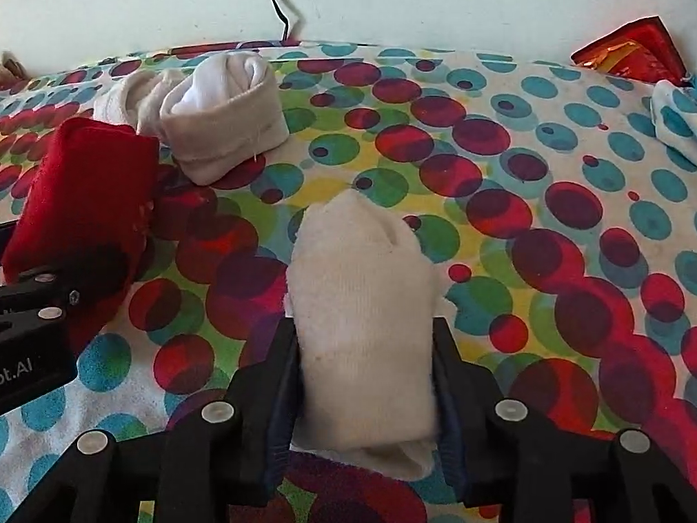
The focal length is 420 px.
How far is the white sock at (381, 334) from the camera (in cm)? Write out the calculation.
Actual span: about 3.0 cm
Edges: (298, 335), (432, 334)
Apparent span = sqrt((432 - 298)^2 + (335 - 334)^2) = 134 px
Distance from the camera = focal length * actual span / apparent span = 420 * 3.0 / 134 = 9.4 cm
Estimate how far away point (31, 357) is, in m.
0.079
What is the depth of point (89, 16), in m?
0.270
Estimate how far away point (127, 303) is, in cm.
14.9
